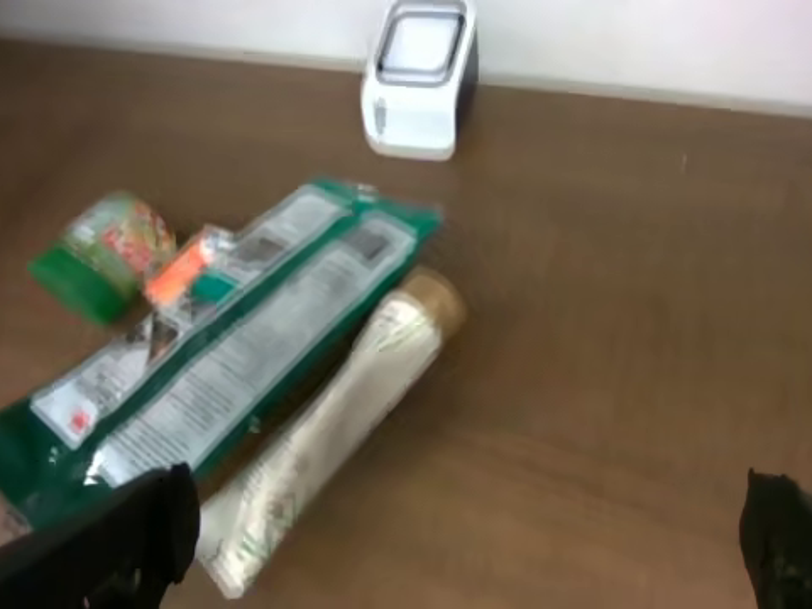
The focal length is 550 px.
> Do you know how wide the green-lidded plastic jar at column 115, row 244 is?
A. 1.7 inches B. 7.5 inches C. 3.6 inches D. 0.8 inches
C
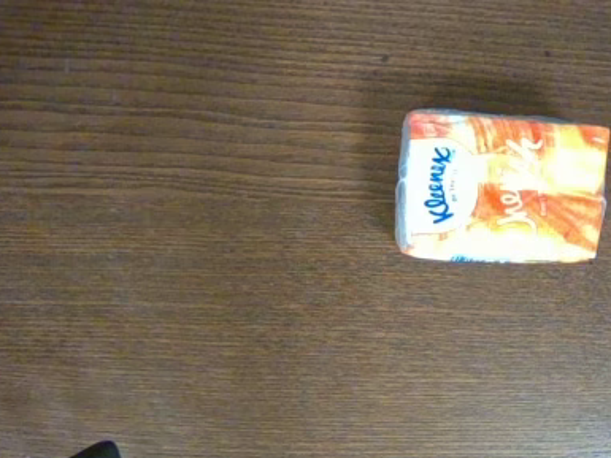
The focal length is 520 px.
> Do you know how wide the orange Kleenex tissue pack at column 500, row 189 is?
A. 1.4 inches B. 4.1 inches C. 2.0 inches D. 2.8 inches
C
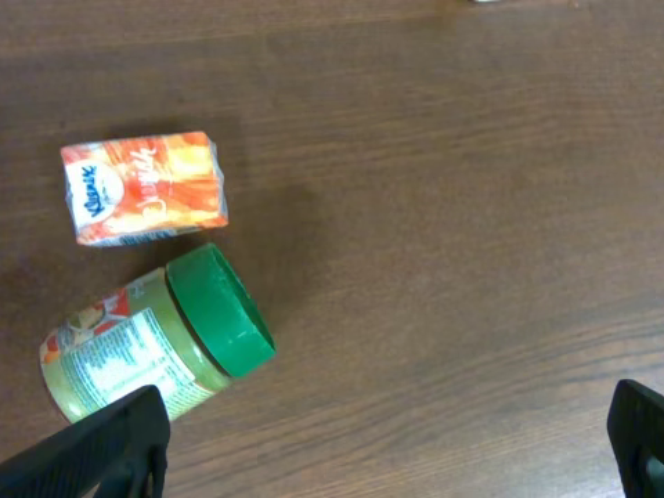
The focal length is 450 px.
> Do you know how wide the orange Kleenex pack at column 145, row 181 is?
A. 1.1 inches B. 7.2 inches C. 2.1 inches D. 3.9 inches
C
